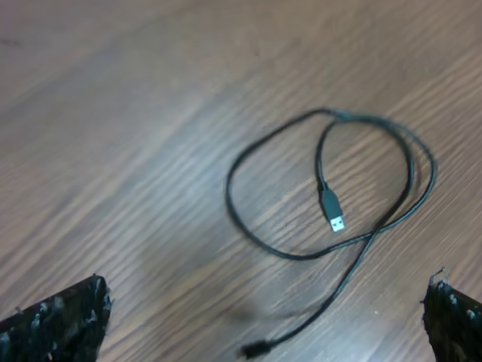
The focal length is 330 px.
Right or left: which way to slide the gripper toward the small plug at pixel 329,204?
right

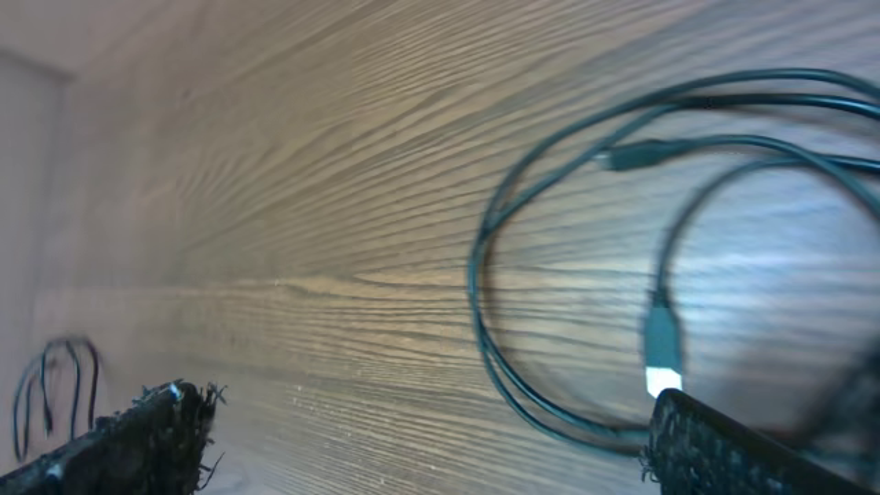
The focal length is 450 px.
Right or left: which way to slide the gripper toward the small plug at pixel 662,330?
right

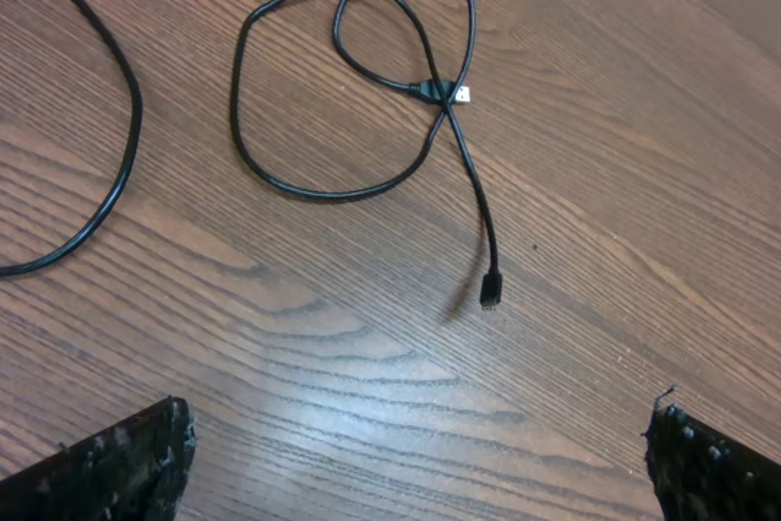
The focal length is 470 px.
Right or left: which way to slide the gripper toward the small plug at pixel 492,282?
right

